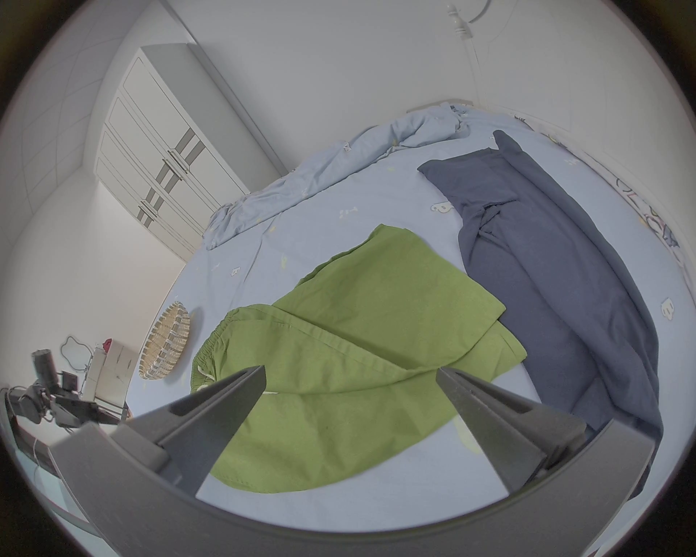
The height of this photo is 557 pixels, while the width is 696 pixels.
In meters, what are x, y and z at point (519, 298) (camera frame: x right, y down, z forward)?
(0.200, 0.023, 0.171)

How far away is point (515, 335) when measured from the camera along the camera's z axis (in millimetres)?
153

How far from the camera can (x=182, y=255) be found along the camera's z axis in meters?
1.771

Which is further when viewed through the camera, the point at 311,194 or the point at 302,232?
the point at 311,194

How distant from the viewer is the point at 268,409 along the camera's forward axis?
22.0 cm

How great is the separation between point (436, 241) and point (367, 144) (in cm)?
52.3

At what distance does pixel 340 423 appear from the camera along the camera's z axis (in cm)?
17.7

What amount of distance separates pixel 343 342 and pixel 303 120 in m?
1.654

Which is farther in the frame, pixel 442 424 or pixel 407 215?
pixel 407 215

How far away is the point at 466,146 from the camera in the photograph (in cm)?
42.2

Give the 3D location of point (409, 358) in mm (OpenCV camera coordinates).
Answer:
(66, 84, 186)

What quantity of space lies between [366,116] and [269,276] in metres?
1.433

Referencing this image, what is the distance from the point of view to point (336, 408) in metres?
0.190

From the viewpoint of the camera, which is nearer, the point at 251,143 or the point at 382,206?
the point at 382,206

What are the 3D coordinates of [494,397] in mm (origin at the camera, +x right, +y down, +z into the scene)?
(57, 46, 53)

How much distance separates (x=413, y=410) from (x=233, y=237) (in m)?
0.935

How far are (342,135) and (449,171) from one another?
51.99 inches

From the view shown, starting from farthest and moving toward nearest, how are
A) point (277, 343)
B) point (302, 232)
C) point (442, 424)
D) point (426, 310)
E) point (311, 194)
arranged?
point (311, 194), point (302, 232), point (277, 343), point (426, 310), point (442, 424)

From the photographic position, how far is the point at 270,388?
231mm

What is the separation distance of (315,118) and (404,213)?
1.412 m

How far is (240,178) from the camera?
1.111m

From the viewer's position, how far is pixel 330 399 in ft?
0.650

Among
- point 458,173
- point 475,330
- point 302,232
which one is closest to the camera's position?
point 475,330
